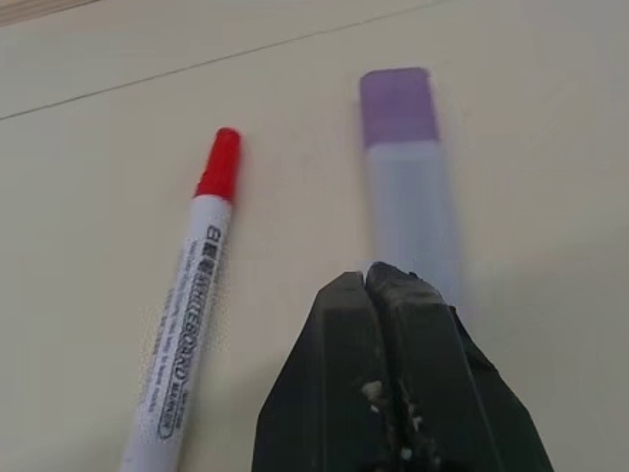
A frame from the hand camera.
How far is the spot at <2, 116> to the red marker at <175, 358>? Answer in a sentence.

The spot at <2, 116> and the red marker at <175, 358> are 16.3 cm apart.

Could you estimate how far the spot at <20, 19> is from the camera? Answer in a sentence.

The spot at <20, 19> is at a depth of 28.7 cm.

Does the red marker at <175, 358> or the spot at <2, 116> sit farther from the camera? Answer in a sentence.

Between the red marker at <175, 358> and the spot at <2, 116>, the object deeper in the scene is the spot at <2, 116>.

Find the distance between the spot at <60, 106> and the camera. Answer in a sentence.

In camera coordinates, the spot at <60, 106> has a depth of 25.8 cm.

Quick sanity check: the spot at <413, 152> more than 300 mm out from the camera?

no

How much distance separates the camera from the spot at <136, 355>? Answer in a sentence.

The z-distance from the camera to the spot at <136, 355> is 19.0 cm.

